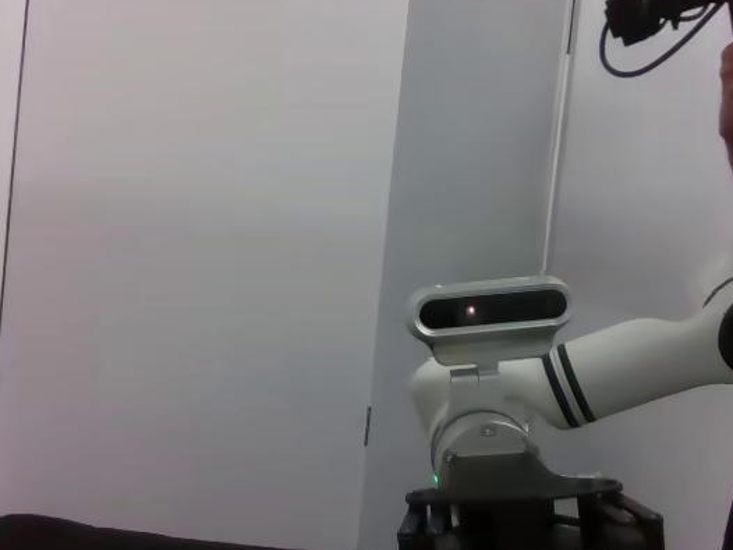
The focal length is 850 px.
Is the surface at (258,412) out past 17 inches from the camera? Yes
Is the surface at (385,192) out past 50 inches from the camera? No
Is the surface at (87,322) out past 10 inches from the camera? Yes
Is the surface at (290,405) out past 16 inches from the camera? Yes
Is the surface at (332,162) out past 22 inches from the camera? Yes
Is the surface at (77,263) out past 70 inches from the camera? No
